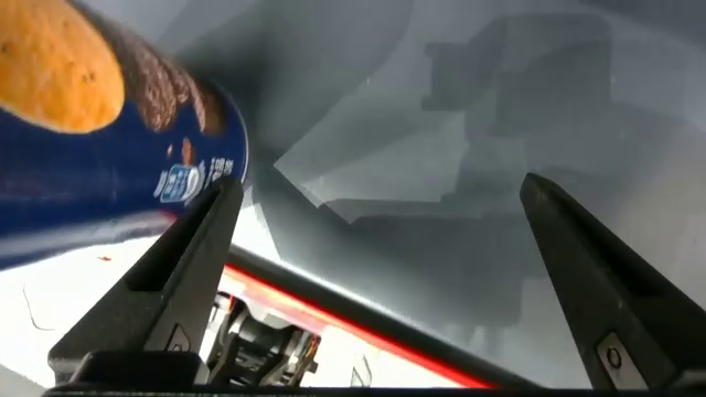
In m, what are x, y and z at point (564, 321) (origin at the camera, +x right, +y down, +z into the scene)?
(0.080, 0.046, 0.136)

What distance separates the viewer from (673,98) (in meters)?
0.13

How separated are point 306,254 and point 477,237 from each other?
6.6cm

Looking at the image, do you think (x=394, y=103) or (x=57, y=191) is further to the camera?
(x=394, y=103)

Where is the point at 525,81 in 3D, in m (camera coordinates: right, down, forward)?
(0.066, -0.045, 0.138)

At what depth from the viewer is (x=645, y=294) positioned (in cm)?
7.8

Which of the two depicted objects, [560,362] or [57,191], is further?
[560,362]

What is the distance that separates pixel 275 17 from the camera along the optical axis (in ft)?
0.47

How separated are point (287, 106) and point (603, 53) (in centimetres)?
12.2

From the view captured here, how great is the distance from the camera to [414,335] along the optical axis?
139mm

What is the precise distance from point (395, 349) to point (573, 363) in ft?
0.22

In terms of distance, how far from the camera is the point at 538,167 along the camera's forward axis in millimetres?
137

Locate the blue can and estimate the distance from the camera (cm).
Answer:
(98, 132), 7.5 cm

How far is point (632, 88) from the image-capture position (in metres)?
0.14

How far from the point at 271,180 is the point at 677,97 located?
15.5cm

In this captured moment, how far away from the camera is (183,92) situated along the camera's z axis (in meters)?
0.11

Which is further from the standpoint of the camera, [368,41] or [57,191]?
[368,41]

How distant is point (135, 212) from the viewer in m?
0.09
